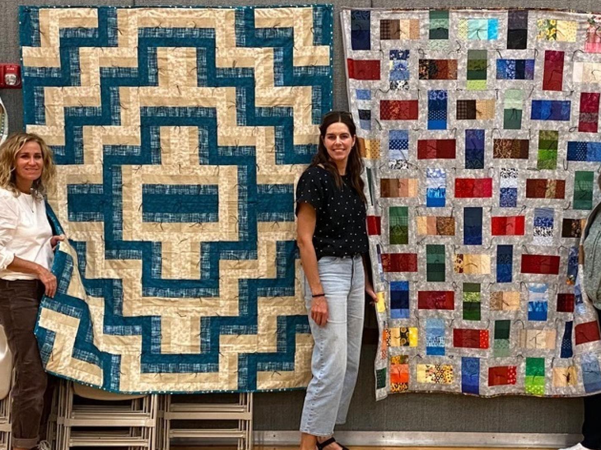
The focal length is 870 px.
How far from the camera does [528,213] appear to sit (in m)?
3.59

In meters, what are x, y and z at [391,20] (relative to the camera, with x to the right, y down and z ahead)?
(0.38, -0.84, 3.64)

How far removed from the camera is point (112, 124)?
3708mm

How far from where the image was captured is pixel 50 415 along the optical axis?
365 cm

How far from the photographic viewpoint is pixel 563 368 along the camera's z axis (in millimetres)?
3538

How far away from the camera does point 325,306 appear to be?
338cm

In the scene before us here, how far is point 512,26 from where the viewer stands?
3587 mm

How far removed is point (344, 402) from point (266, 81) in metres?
1.37

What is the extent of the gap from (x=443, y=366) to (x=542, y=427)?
0.52 m

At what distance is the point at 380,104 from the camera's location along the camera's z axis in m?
3.64

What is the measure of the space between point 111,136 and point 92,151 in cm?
10

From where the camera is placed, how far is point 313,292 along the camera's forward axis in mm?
3398

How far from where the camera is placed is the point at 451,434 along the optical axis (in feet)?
12.1

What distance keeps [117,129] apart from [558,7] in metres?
1.90

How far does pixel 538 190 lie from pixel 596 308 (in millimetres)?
548

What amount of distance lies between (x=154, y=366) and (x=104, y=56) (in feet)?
4.26

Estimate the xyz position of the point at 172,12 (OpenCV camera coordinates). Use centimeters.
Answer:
(-52, -87, 369)

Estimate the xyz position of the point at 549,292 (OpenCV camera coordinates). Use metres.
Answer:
(1.05, 0.28, 3.58)
